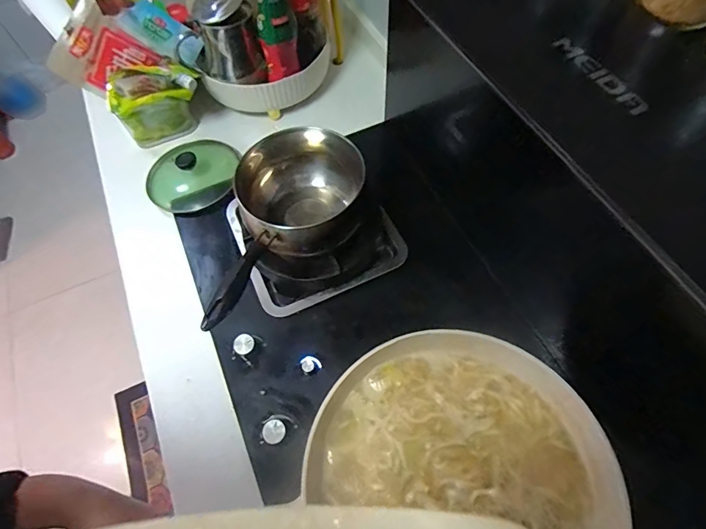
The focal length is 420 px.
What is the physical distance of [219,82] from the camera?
79.5 cm

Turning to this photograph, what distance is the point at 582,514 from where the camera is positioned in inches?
16.76

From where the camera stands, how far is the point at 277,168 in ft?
2.040

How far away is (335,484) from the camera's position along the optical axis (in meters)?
0.436

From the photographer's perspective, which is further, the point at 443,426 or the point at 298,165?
the point at 298,165

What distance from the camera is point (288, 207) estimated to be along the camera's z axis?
663 millimetres

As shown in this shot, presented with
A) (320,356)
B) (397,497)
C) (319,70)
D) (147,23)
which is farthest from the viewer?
(319,70)

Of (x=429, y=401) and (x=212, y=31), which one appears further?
(x=212, y=31)

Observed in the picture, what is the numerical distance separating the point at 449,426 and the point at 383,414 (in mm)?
73

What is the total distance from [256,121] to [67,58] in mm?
348

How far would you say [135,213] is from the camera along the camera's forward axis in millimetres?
1028

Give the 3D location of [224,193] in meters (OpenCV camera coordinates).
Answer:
(-0.229, -0.126, 0.736)

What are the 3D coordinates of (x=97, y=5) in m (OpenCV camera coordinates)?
(-0.431, -0.435, 0.690)

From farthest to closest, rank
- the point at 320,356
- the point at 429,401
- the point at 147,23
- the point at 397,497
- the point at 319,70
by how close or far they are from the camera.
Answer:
the point at 319,70 → the point at 147,23 → the point at 320,356 → the point at 429,401 → the point at 397,497

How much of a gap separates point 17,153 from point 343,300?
2.441m

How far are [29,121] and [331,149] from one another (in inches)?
92.60

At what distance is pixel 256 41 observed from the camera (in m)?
0.769

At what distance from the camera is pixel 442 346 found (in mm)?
504

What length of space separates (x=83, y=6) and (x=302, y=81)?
0.388 meters

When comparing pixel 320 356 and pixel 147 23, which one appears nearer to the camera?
pixel 320 356

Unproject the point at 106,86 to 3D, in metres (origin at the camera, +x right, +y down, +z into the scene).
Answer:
(-0.454, -0.328, 0.757)

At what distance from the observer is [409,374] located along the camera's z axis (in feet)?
1.610

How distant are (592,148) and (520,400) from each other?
296mm
